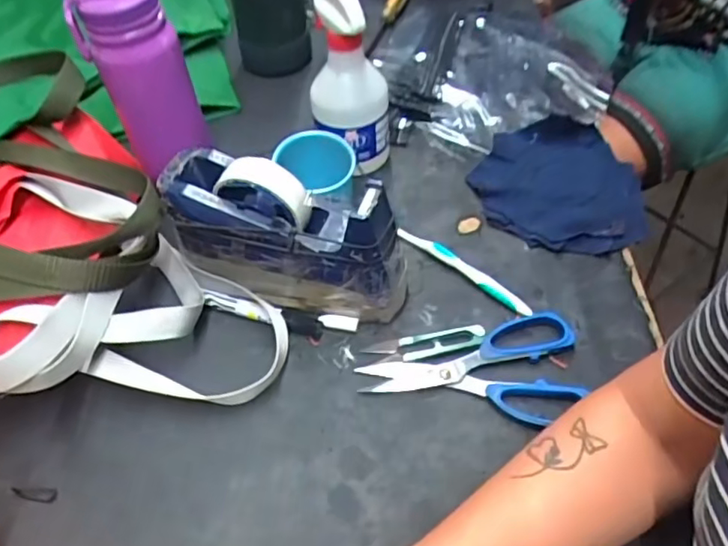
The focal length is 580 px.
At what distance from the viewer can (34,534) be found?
404 mm

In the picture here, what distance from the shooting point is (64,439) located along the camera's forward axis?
455 millimetres

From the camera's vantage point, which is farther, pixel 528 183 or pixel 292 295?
pixel 528 183

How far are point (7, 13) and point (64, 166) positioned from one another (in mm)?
537

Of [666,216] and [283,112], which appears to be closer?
[283,112]

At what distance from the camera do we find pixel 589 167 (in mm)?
603

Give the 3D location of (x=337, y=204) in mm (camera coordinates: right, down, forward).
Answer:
(-22, -58, 491)

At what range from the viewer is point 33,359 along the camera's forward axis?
40.8 centimetres

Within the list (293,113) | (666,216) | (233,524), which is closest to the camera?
(233,524)

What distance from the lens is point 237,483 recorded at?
1.405ft

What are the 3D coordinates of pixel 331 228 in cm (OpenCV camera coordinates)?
(-2.7, -3.6, 47.6)

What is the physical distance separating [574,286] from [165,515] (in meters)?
0.382

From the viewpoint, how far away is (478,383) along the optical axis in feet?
1.513

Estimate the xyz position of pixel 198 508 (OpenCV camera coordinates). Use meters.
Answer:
(-0.121, 0.172, 0.417)

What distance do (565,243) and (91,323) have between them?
16.52 inches

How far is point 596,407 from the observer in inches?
14.04

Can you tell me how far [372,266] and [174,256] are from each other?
0.696 ft

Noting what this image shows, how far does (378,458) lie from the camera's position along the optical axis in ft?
1.430

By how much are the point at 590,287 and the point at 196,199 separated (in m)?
0.347

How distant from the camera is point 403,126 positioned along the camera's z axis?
0.660 m

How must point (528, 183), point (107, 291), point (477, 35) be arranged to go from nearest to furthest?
point (107, 291), point (528, 183), point (477, 35)

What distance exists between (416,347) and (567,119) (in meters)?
0.326
